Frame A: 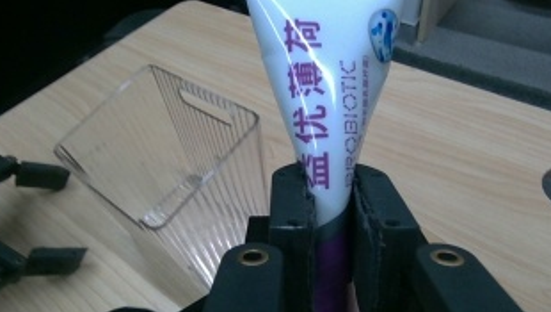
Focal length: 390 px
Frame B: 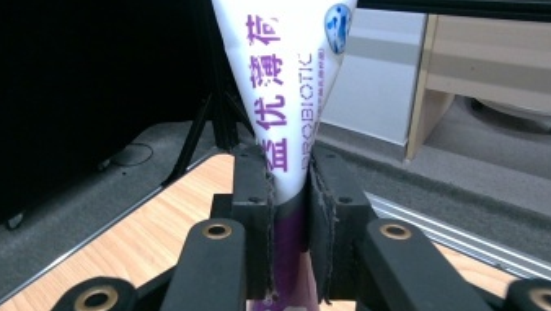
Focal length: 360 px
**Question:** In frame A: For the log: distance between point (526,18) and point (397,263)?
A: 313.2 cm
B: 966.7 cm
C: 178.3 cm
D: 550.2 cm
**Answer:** C: 178.3 cm

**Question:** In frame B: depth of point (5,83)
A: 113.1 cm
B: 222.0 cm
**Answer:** A: 113.1 cm

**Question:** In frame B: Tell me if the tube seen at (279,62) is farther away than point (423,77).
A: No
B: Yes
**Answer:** A: No

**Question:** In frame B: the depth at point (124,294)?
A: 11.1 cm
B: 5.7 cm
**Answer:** B: 5.7 cm

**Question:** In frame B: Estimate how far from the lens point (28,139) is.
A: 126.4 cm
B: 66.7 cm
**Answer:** A: 126.4 cm

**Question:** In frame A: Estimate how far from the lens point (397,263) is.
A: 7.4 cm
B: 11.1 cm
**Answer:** A: 7.4 cm

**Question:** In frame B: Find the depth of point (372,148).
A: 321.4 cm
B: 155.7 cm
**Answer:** B: 155.7 cm

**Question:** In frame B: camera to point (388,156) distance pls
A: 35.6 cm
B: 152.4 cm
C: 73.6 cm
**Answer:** B: 152.4 cm

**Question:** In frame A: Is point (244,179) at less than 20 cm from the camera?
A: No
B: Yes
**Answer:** A: No

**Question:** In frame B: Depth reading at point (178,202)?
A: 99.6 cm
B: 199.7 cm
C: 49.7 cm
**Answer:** C: 49.7 cm

